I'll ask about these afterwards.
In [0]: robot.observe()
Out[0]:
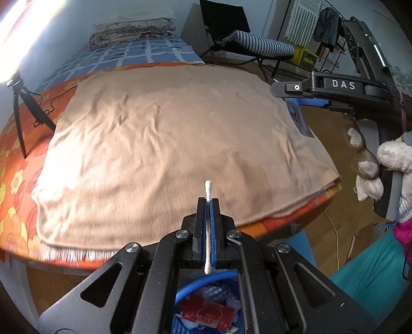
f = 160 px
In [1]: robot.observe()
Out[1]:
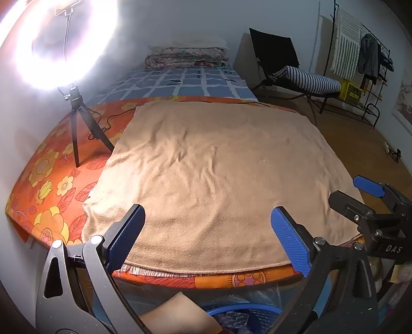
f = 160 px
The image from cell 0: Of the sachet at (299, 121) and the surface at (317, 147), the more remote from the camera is the surface at (317, 147).
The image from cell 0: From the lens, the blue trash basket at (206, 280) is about 20 cm away.
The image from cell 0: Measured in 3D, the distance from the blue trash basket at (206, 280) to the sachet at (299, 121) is 26 cm.
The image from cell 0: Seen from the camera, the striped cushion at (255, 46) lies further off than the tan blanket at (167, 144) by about 55 cm.
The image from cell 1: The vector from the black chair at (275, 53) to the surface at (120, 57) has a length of 146 cm.
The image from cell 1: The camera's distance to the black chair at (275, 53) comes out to 122 cm.
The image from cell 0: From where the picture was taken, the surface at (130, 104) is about 31 cm away.
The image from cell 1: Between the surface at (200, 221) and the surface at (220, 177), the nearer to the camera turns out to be the surface at (200, 221).
